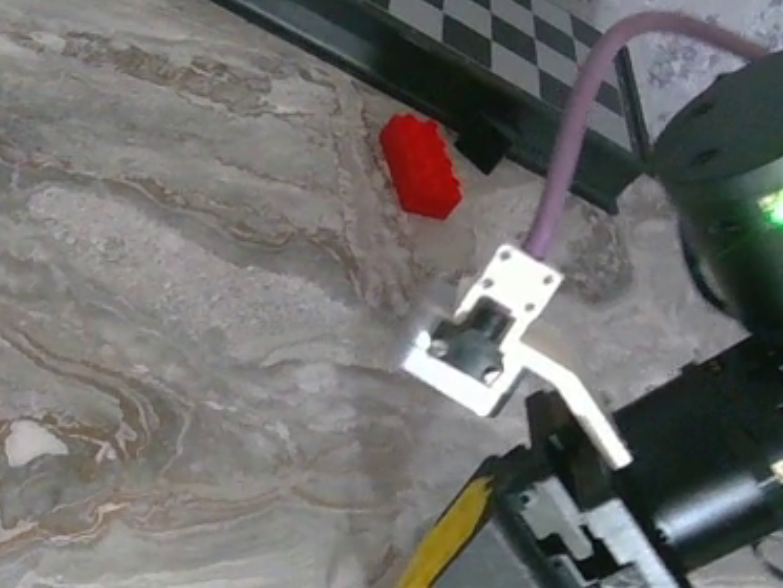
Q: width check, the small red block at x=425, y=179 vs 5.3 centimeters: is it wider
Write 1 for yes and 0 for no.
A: 0
